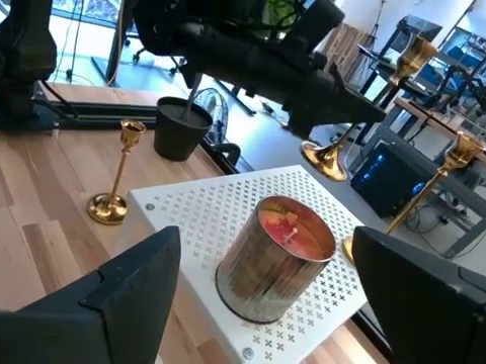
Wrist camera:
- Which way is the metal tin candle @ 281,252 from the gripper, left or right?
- Pretty sure it's right.
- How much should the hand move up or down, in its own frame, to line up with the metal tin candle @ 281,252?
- Move 8 cm down.
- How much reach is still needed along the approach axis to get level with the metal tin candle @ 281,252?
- About 12 cm, forward only.
